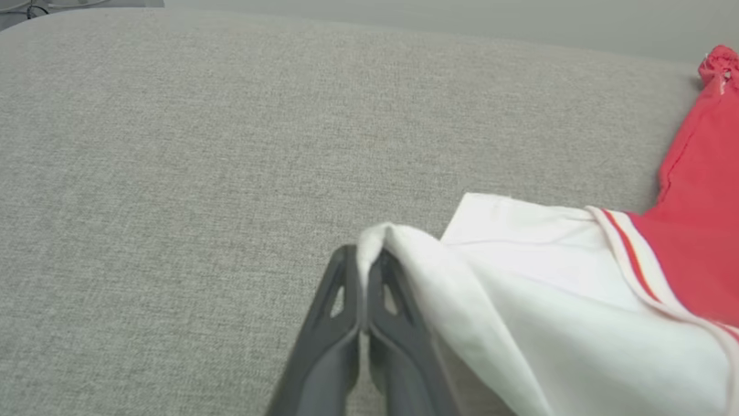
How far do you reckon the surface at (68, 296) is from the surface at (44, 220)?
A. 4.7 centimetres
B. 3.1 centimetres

A. 4.7 centimetres

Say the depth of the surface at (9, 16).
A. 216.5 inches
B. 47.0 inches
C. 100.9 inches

B. 47.0 inches

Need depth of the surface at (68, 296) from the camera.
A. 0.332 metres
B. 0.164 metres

B. 0.164 metres

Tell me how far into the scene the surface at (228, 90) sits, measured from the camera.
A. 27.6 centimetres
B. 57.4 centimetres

A. 27.6 centimetres

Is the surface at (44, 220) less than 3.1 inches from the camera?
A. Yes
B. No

B. No

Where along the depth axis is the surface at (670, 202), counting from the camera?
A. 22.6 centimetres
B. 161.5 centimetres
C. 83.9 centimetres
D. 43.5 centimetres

A. 22.6 centimetres

